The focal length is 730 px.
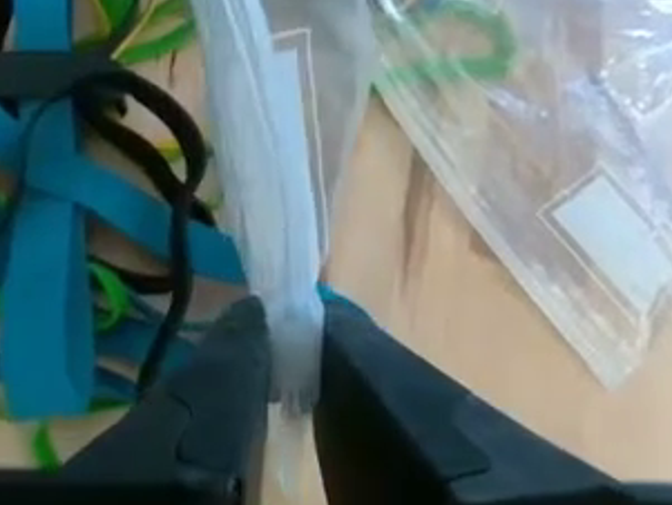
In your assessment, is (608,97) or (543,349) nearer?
(543,349)

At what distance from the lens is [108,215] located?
0.669 ft

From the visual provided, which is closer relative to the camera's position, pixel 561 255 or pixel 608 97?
pixel 561 255

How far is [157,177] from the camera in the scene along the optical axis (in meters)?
0.22

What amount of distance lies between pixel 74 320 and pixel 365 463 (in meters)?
0.12

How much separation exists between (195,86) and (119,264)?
7.2 centimetres

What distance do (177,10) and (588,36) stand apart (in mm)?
164

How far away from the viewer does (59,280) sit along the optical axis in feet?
0.61

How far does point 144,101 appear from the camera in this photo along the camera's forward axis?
0.21 metres

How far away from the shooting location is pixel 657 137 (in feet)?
0.98

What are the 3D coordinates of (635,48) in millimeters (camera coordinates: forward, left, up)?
(308, -118, 82)

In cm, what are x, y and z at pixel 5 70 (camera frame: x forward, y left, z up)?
(19.7, 9.7, 5.3)

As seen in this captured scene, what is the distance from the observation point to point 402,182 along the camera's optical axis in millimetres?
260

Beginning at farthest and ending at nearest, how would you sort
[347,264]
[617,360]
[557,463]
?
[617,360] > [347,264] > [557,463]

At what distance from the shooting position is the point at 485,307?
0.26 meters

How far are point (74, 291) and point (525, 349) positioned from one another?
0.15m

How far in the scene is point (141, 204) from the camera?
8.31 inches

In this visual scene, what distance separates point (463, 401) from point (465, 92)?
219 millimetres

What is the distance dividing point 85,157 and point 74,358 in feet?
0.23

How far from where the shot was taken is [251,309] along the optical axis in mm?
98

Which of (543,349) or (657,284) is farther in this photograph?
(657,284)

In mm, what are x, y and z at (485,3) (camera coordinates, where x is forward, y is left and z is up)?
(292, -58, 98)

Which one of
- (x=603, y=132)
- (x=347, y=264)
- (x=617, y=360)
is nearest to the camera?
(x=347, y=264)
